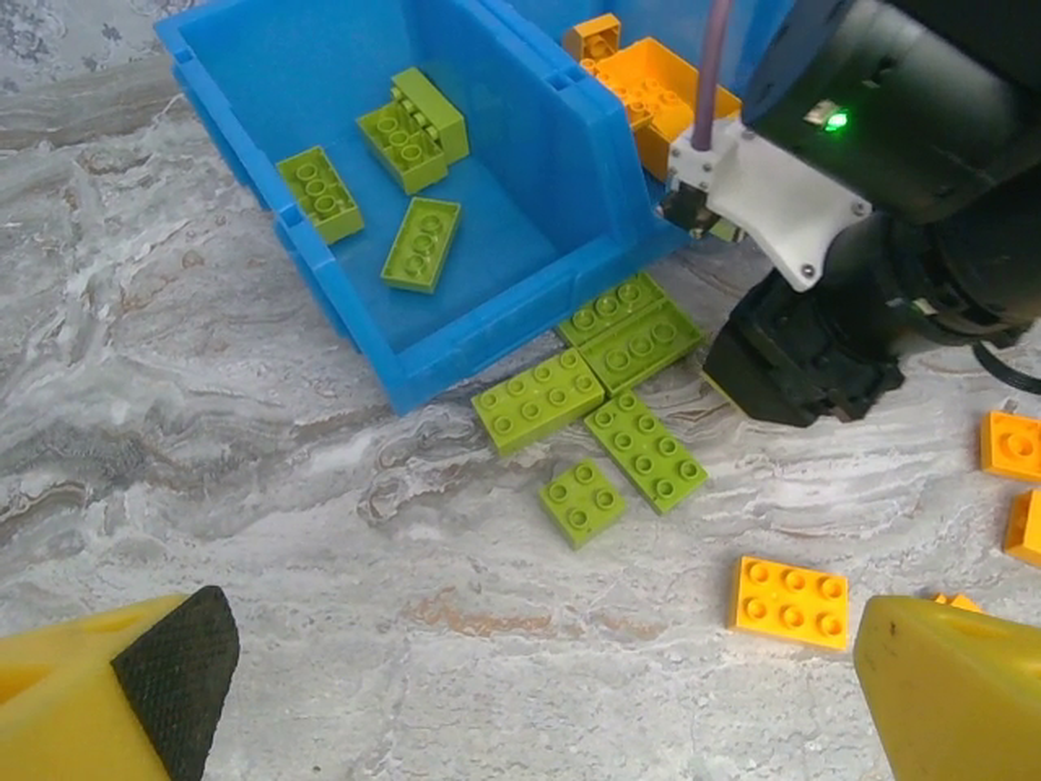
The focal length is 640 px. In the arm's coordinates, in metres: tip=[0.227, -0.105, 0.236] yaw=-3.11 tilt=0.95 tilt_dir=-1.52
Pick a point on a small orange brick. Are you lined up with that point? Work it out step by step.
Small orange brick: pixel (1010, 438)
Going straight down, the gripper lands at: (555, 705)
Error right in the picture ~ 0.235 m
Error up in the picture ~ 0.121 m
Picture right, in the arm's axes = (cos(yaw), sin(yaw)) = (cos(-3.11), sin(-3.11)) = (-1.000, -0.032)
Picture up, in the arm's axes = (-sin(yaw), cos(yaw)) = (0.032, -1.000)
Move = error right * picture right + error up * picture up = 0.235 * (-1.000, -0.032) + 0.121 * (0.032, -1.000) = (-0.231, -0.129) m
Target = tip + move = (0.227, -0.105) + (-0.231, -0.129) = (-0.004, -0.234) m
Distance to move = sqrt((-0.231)**2 + (-0.129)**2) = 0.265 m
Lined up (within 0.02 m)? 0.265 >= 0.02, so no
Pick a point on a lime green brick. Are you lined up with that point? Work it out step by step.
Lime green brick: pixel (319, 191)
Going straight down, the gripper lands at: (555, 705)
Error right in the picture ~ -0.146 m
Error up in the picture ~ 0.294 m
Picture right, in the arm's axes = (cos(yaw), sin(yaw)) = (cos(-3.11), sin(-3.11)) = (-1.000, -0.032)
Picture up, in the arm's axes = (-sin(yaw), cos(yaw)) = (0.032, -1.000)
Move = error right * picture right + error up * picture up = -0.146 * (-1.000, -0.032) + 0.294 * (0.032, -1.000) = (0.155, -0.289) m
Target = tip + move = (0.227, -0.105) + (0.155, -0.289) = (0.382, -0.394) m
Distance to move = sqrt(0.155**2 + (-0.289)**2) = 0.328 m
Lined up (within 0.02 m)? 0.328 >= 0.02, so no
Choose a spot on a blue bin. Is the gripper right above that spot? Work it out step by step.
Blue bin: pixel (277, 74)
Going straight down, the gripper lands at: (555, 705)
Error right in the picture ~ -0.162 m
Error up in the picture ~ 0.339 m
Picture right, in the arm's axes = (cos(yaw), sin(yaw)) = (cos(-3.11), sin(-3.11)) = (-1.000, -0.032)
Picture up, in the arm's axes = (-sin(yaw), cos(yaw)) = (0.032, -1.000)
Move = error right * picture right + error up * picture up = -0.162 * (-1.000, -0.032) + 0.339 * (0.032, -1.000) = (0.173, -0.334) m
Target = tip + move = (0.227, -0.105) + (0.173, -0.334) = (0.400, -0.439) m
Distance to move = sqrt(0.173**2 + (-0.334)**2) = 0.376 m
Lined up (within 0.02 m)? 0.376 >= 0.02, so no
